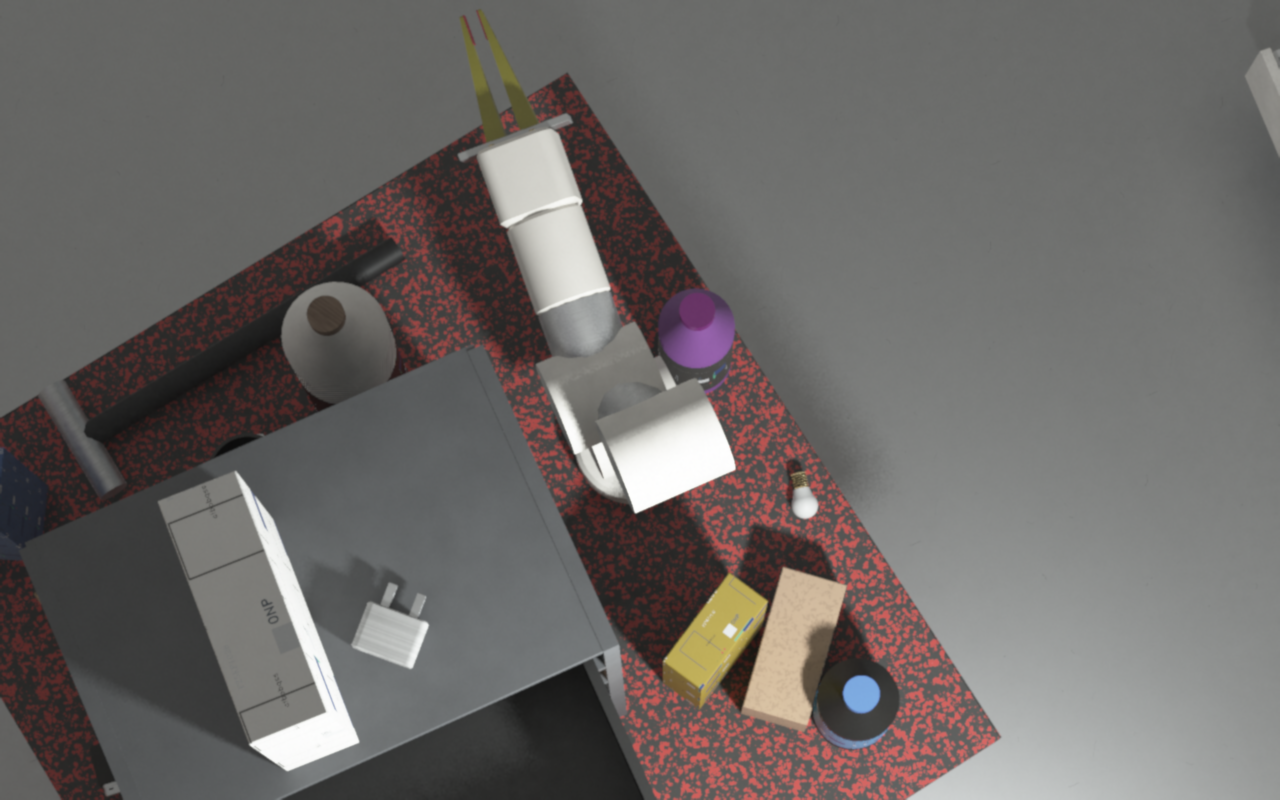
I want to know how far pixel (474, 422) is from the camera. [m]
The depth is 2.37 m.
Determine whether the charger at (391, 630) or the bulb at (803, 497) is closer to the camera.
The charger sits closer.
Depth of pixel (1062, 96) minus depth of pixel (26, 491) (m)?
Roughly 0.95 m farther from the camera.
Please report the distance between the lens and the bottle at (855, 704). [m]
Its depth is about 2.71 m.
Which would the camera see as farther away: pixel (971, 436) or pixel (770, 411)?
Pixel (971, 436) sits farther back.
Give the depth of pixel (952, 130) relative to the camera. [m]
It's about 3.74 m away.
